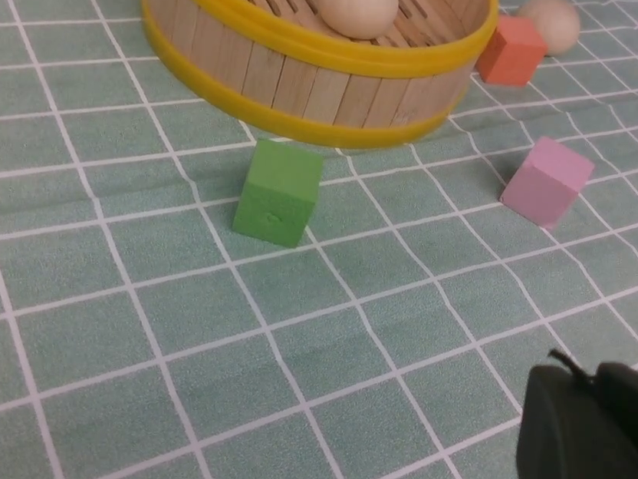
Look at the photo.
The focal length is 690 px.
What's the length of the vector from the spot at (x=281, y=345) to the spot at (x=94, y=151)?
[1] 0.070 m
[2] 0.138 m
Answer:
2
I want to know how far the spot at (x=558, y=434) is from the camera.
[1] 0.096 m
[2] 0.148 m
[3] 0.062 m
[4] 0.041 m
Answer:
1
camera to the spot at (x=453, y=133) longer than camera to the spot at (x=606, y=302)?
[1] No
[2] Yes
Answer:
2
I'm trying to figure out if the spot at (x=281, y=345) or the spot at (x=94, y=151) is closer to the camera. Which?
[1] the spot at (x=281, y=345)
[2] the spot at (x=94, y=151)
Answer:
1
